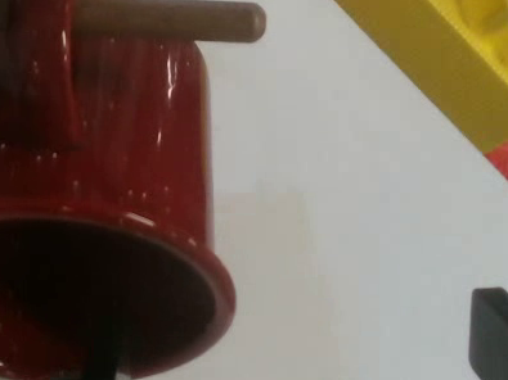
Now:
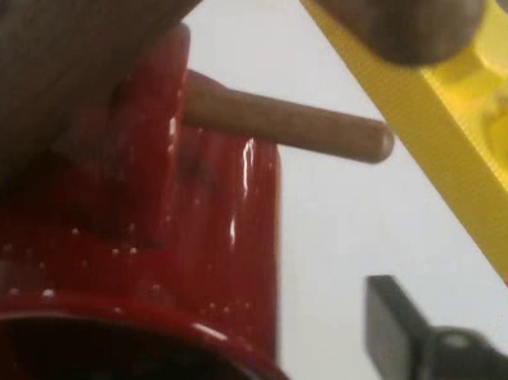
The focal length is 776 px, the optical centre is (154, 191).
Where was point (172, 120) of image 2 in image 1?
[64, 31]
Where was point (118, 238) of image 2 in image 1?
[41, 146]
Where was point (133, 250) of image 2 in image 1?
[54, 155]
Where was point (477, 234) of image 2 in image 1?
[463, 107]
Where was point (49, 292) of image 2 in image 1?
out of view
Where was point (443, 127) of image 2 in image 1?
[415, 7]
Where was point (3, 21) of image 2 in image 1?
out of view
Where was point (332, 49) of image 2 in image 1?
out of view
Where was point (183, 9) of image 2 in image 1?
out of view
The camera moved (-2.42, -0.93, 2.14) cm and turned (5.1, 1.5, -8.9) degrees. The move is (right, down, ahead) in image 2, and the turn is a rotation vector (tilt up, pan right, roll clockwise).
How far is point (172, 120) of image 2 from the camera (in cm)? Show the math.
Match in image 1: (64, 31)
Lens distortion: small
With the camera's turn undone = (64, 31) rotated by (-5.1, -1.5, 8.9) degrees = (65, 88)
Parallax in x = 65 - 172 = -107 px
Pixels from centre = 65 - 154 = -89 px
Depth = (focal length · move right - pixels from centre · move ahead) / parallax = (776 · (-2.42) - (-89) · 2.14) / (-107) = (-1877.92 - (-190.46)) / (-107) = -1687.46 / (-107) = 15.8 cm
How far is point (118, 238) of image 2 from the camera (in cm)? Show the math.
Match in image 1: (41, 146)
Lens distortion: small
With the camera's turn undone = (41, 146) rotated by (-5.1, -1.5, 8.9) degrees = (24, 196)
Parallax in x = 24 - 118 = -94 px
Pixels from centre = 24 - 154 = -130 px
Depth = (focal length · move right - pixels from centre · move ahead) / parallax = (776 · (-2.42) - (-130) · 2.14) / (-94) = (-1877.92 - (-278.2)) / (-94) = -1599.72 / (-94) = 17.0 cm
